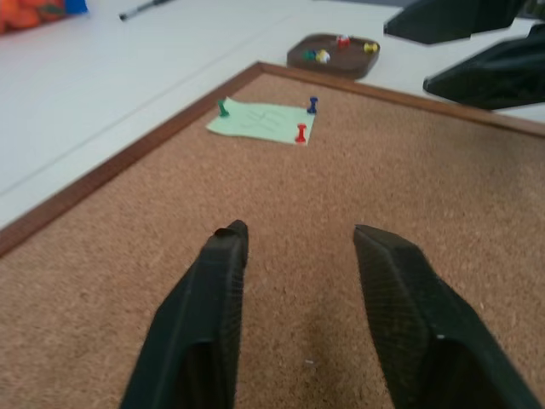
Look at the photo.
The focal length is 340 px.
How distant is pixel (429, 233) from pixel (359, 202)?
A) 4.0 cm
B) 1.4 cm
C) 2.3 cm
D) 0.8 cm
A
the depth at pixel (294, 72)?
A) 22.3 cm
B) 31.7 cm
B
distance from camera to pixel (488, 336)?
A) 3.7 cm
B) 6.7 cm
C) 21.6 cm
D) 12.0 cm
B
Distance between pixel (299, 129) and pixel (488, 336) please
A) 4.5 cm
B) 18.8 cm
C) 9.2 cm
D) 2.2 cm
B
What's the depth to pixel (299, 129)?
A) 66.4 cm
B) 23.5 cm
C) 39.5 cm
B
